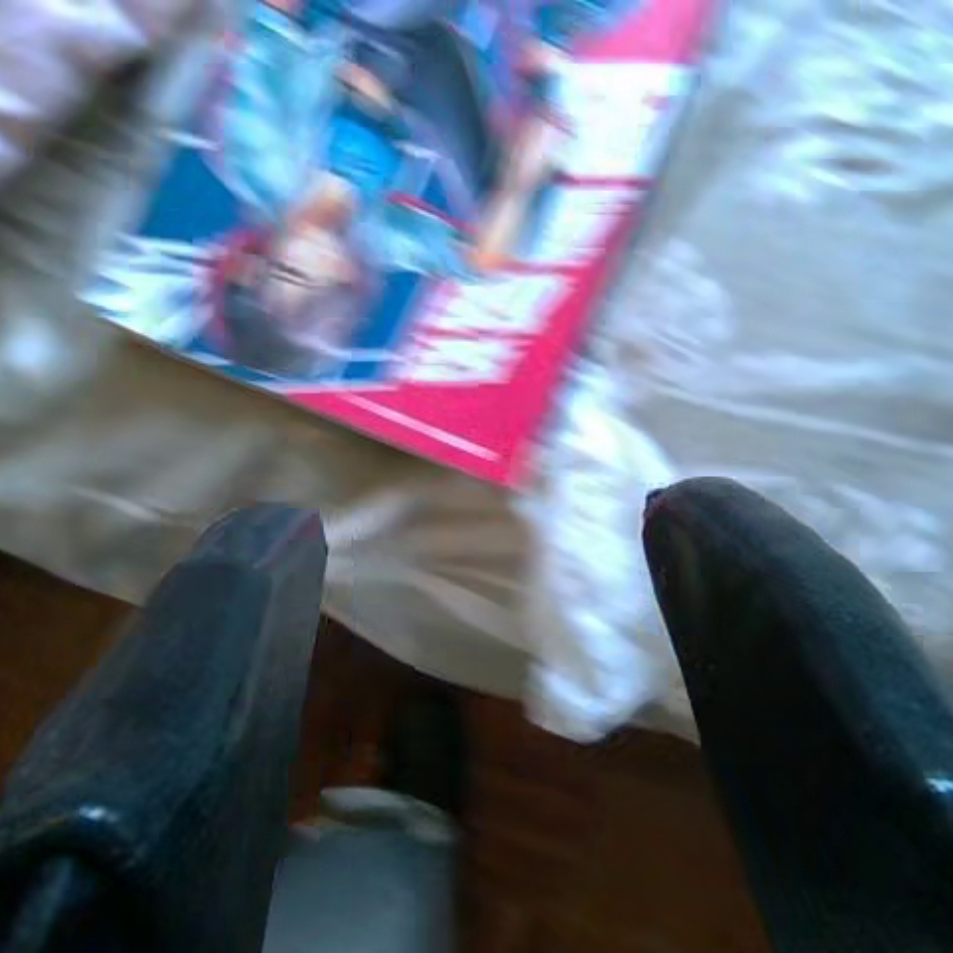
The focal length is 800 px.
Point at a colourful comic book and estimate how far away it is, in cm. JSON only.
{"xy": [396, 199], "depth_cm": 25.8}
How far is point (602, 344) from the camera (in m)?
0.263
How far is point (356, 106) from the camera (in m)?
0.258
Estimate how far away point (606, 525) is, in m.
0.262
